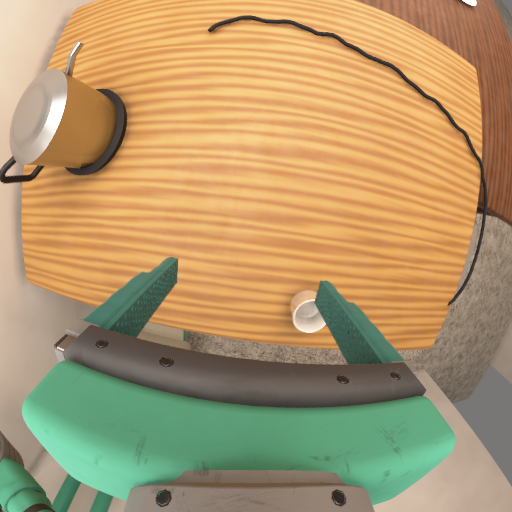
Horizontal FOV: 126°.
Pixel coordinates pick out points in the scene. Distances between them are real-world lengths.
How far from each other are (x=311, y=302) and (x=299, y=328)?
0.074m

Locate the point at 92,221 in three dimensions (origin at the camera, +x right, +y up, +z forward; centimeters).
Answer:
(-40.3, 8.5, 47.5)

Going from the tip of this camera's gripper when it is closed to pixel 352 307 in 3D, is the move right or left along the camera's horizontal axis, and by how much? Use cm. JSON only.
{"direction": "right", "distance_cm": 7.6}

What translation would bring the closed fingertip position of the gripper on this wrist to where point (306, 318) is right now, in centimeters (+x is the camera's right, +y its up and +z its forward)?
(12.6, -12.4, 32.1)

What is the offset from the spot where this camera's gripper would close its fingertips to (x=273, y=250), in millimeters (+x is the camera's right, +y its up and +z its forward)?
(44, 35, 287)

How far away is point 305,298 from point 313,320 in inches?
2.98

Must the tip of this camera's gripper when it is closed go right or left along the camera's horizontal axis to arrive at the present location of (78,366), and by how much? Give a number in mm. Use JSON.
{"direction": "left", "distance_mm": 46}

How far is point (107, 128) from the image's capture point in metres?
0.372

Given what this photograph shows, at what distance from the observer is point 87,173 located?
0.428 metres

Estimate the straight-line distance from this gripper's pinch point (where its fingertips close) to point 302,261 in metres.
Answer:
0.312

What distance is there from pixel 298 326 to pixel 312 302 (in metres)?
0.073

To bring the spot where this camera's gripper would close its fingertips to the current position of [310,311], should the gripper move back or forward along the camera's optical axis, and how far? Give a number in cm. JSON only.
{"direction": "forward", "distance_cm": 31.9}

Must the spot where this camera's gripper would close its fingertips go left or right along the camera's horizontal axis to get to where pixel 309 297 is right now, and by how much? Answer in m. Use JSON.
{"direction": "right", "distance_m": 0.118}

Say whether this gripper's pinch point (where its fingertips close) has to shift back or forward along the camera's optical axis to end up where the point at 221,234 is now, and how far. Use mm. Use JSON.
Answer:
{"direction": "forward", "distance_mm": 278}

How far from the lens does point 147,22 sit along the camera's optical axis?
0.340 m

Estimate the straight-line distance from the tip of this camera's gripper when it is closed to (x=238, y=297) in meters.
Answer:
0.323

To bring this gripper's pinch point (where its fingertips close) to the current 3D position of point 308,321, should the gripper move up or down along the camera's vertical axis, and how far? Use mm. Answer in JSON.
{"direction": "down", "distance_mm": 127}

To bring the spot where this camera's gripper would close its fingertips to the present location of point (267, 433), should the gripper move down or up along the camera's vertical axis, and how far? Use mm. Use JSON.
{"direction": "down", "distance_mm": 20}

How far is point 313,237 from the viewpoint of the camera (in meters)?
0.486

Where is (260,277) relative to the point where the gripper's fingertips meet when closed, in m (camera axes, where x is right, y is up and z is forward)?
(0.017, -0.024, 0.302)
